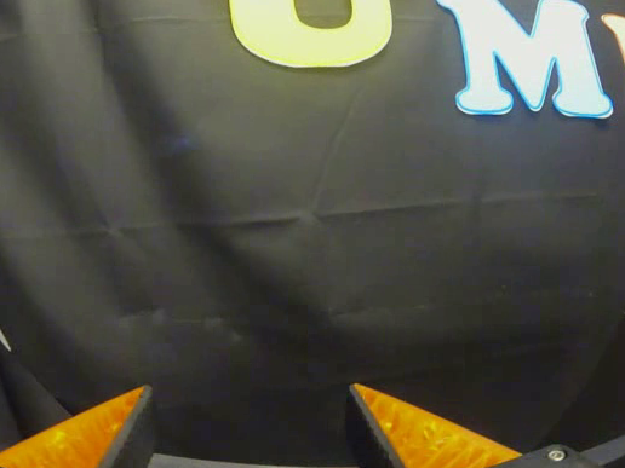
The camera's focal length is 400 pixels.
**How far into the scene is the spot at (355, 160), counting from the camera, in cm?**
~63.6 cm

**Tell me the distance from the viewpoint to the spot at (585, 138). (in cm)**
~66.6 cm

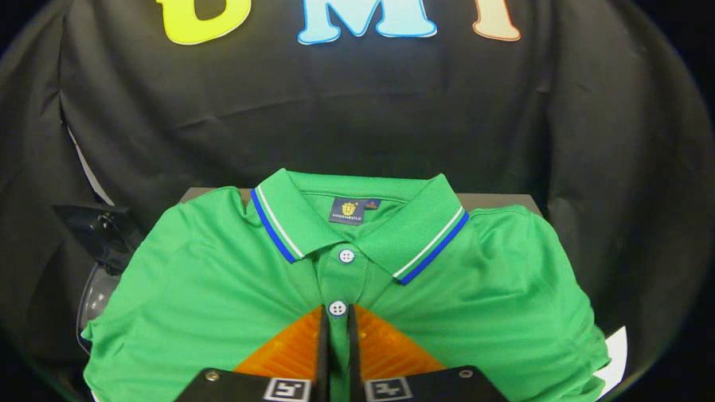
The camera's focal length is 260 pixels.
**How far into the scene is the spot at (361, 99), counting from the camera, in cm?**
~65.7 cm

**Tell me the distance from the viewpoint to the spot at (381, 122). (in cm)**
~70.1 cm

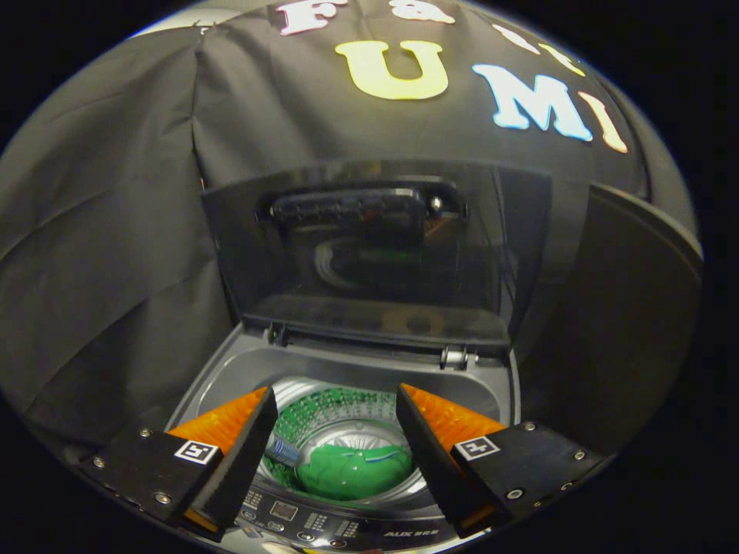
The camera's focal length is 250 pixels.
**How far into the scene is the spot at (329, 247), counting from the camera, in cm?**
~24.5 cm

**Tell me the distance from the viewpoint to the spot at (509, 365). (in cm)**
~27.2 cm

